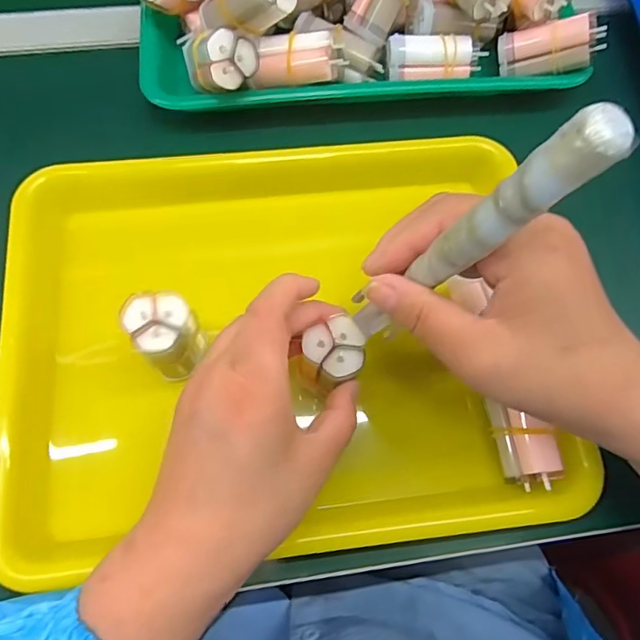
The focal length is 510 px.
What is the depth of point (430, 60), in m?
0.366
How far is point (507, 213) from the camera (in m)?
0.193
